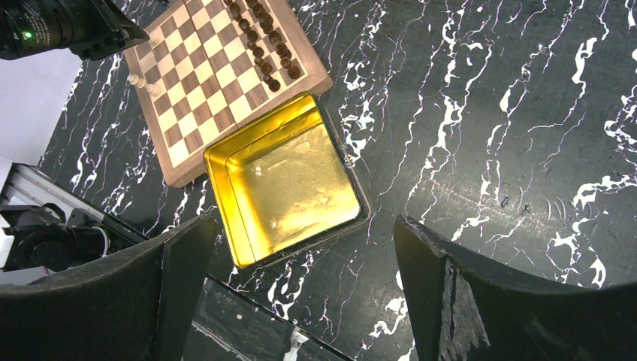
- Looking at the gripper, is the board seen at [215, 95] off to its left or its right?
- Left.
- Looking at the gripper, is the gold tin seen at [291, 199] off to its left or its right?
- Left.
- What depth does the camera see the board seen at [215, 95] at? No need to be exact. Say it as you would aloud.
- Four hundred seventy-eight millimetres.
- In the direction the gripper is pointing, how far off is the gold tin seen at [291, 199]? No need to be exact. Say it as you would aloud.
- One hundred eighty-one millimetres.
